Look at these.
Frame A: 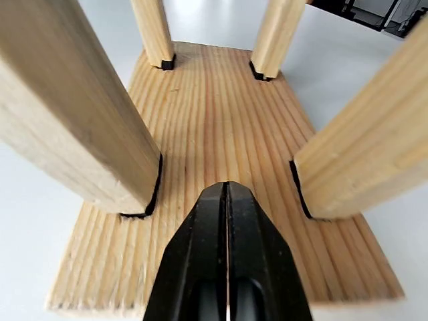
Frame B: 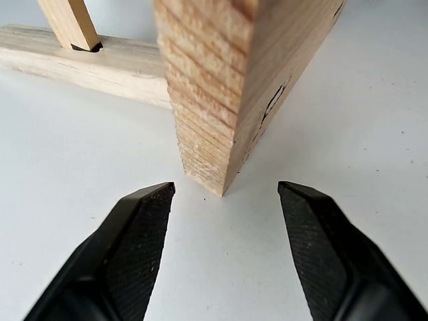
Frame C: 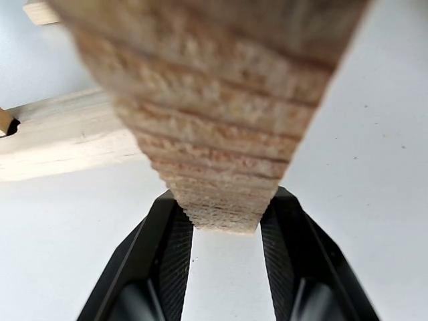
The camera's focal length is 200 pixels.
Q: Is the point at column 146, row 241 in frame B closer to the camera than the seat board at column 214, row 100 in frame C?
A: No.
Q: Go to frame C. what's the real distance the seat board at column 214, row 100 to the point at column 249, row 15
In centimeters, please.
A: 1.4
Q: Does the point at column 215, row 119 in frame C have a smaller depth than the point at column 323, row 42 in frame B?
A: Yes.
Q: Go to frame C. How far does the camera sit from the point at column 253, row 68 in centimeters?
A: 3.4
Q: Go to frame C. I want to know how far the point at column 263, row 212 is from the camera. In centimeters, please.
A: 7.2
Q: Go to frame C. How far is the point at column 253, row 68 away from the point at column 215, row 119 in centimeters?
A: 1.3
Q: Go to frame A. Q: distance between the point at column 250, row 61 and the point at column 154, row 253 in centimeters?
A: 22.8
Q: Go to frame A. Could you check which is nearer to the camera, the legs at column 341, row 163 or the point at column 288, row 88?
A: legs at column 341, row 163
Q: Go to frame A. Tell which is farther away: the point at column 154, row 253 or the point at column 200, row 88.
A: point at column 200, row 88
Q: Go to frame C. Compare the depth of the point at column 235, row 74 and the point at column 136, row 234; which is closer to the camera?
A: point at column 235, row 74
